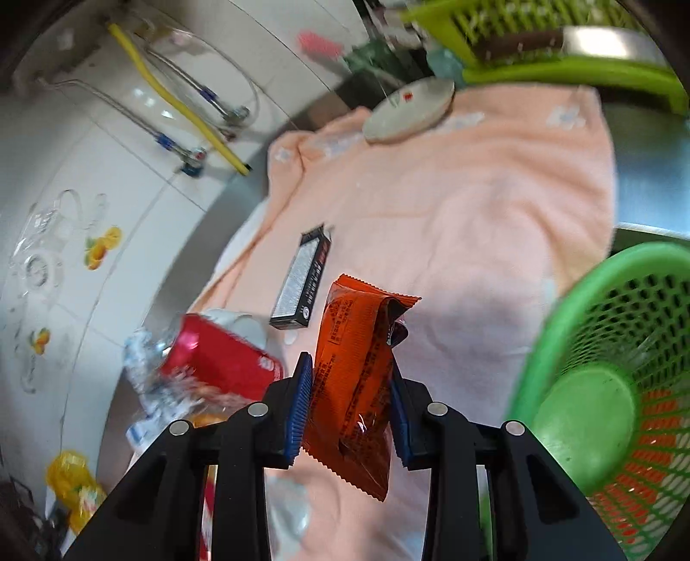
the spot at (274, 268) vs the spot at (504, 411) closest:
The spot at (504, 411)
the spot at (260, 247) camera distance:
45cm
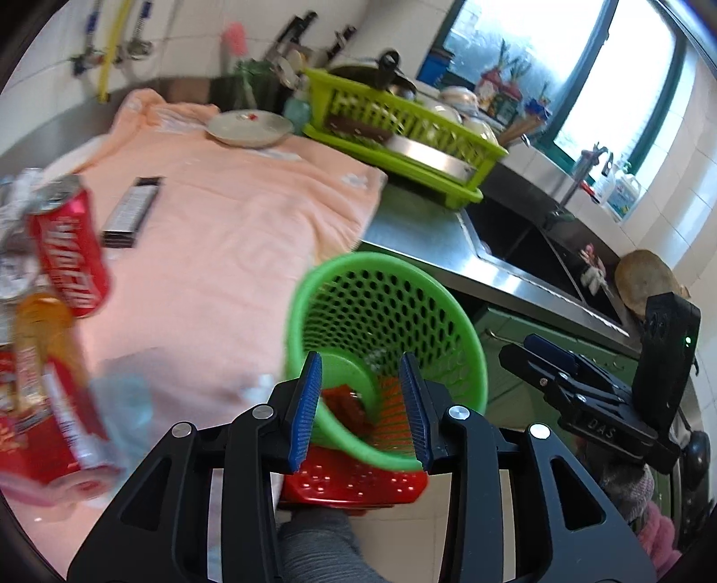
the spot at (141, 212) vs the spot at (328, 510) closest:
The spot at (141, 212)
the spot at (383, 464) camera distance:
21cm
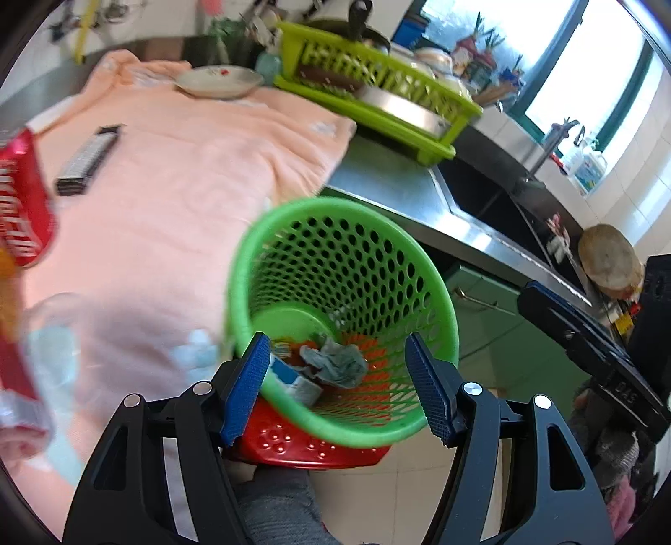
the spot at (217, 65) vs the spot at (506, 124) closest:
The spot at (217, 65)
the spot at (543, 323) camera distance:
11cm
